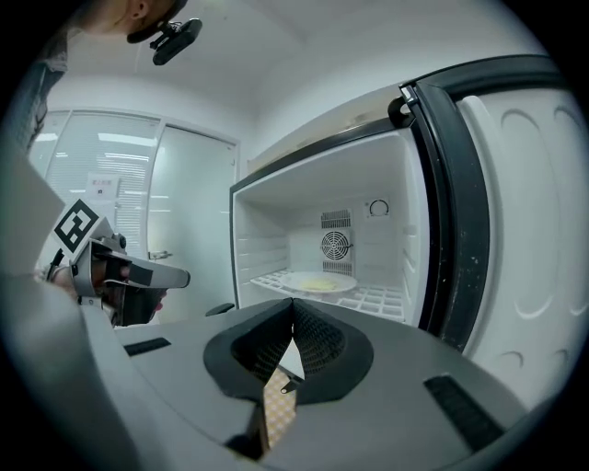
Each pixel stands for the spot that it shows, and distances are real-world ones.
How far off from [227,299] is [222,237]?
69.5 centimetres

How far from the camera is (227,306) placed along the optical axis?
0.860 m

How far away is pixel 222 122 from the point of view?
52.52 inches

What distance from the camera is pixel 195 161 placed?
118.6 cm

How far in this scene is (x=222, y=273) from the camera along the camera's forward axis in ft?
4.532

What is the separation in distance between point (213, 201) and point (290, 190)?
1.380 metres

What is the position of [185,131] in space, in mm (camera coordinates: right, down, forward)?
(-1183, -1124, 1057)

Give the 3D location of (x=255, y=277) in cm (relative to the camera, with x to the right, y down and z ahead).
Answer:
(-11.2, 11.9, 37.7)

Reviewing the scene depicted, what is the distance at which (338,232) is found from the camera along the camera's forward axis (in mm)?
376

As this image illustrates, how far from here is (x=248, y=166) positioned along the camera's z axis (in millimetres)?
1747

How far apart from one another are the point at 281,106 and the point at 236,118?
639 millimetres

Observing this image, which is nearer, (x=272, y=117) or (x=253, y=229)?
(x=253, y=229)

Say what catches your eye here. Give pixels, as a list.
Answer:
- plate (317, 281)

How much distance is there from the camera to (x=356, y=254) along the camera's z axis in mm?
351

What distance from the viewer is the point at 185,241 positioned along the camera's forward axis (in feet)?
3.687

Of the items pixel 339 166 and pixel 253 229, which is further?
pixel 253 229

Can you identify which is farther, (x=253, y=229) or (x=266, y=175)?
(x=253, y=229)

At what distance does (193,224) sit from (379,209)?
149.2 centimetres
